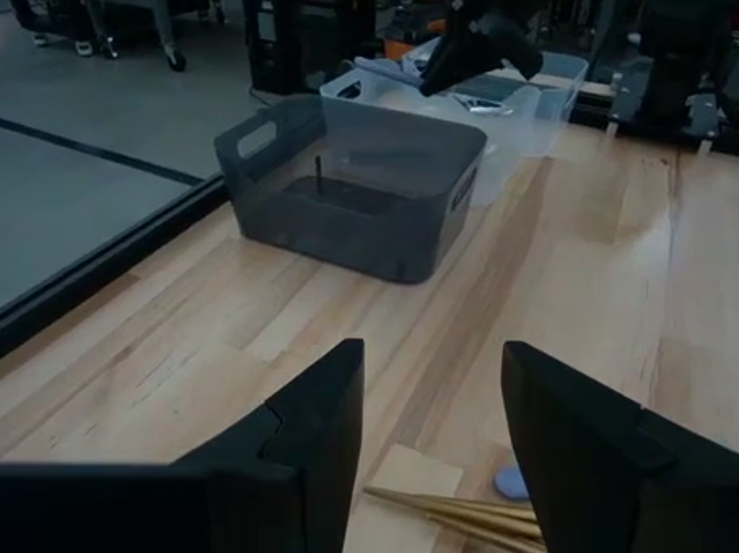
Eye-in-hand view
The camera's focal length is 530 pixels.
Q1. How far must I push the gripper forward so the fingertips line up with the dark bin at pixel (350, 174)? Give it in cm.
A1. 43.1

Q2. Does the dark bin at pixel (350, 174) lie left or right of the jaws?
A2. left

